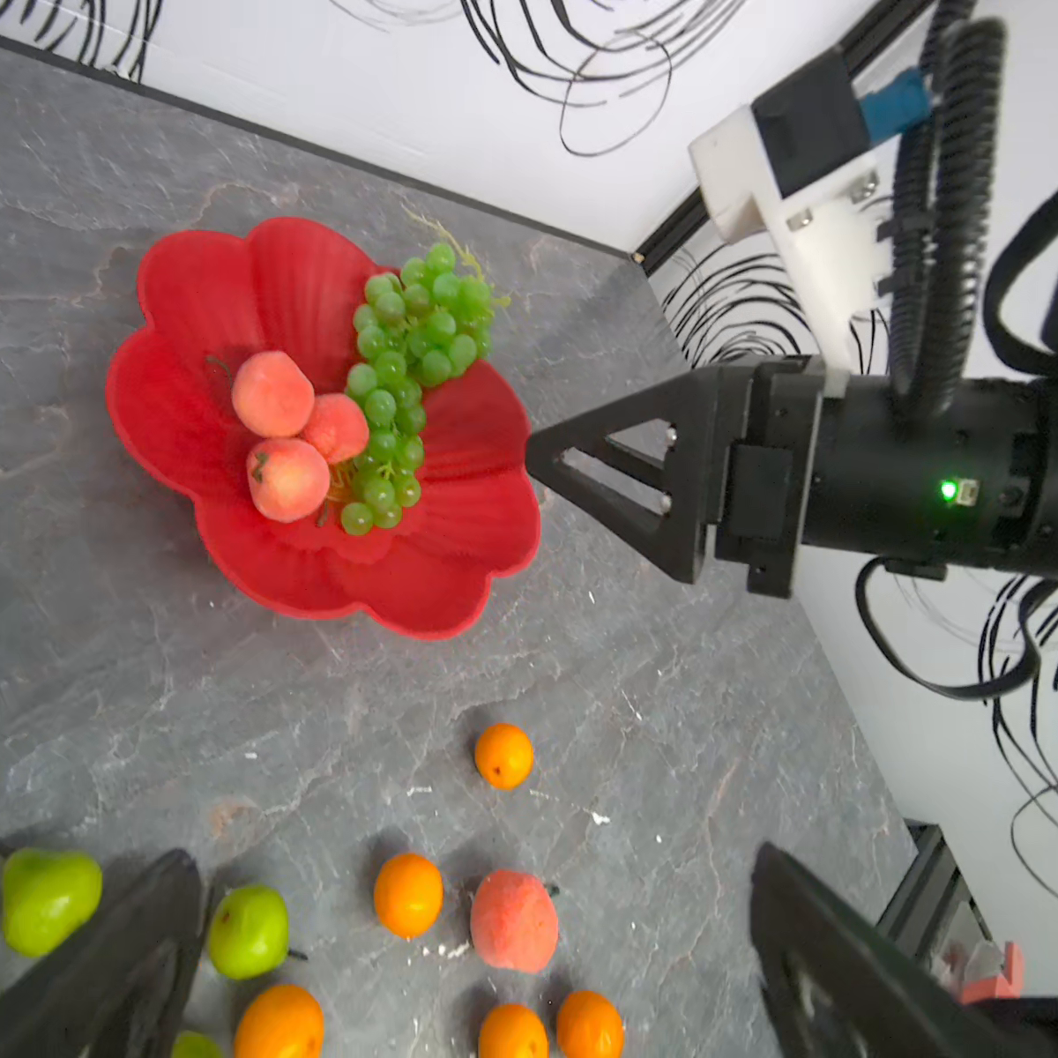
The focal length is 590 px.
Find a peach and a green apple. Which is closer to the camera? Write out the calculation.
Peach: pixel (269, 387), depth: about 30.4 cm
Green apple: pixel (251, 920), depth: about 23.2 cm
Comparison: 23.2 < 30.4
Closer: green apple
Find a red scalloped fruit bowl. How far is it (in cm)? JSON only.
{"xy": [234, 295], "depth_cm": 34.2}
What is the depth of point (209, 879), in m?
0.252
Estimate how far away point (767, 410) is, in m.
0.176
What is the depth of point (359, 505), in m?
0.349
